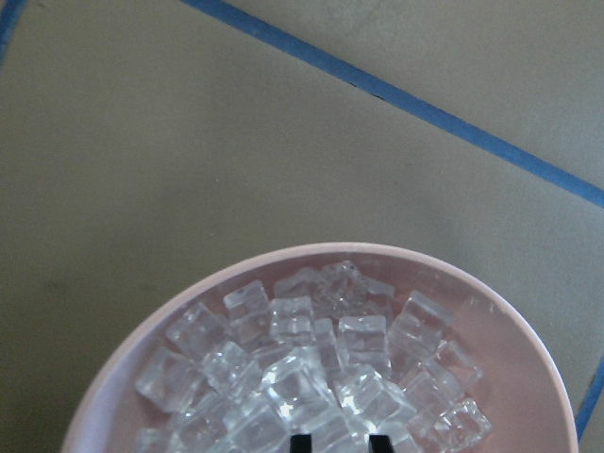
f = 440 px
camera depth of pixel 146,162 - 237 mm
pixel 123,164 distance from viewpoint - 236 mm
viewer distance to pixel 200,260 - 245 mm
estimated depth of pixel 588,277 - 281 mm
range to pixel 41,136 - 229 mm
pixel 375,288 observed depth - 208 mm
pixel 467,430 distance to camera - 219 mm
